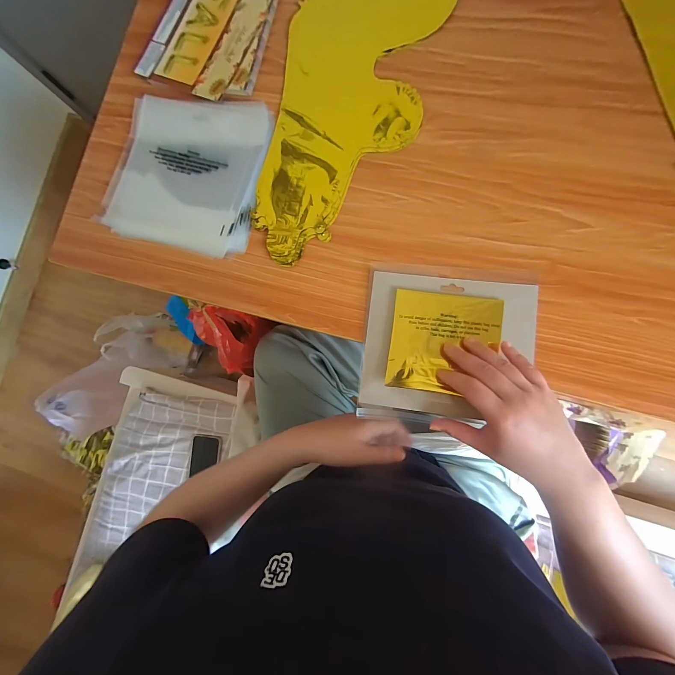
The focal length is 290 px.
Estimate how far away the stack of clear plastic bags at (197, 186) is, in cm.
40.8
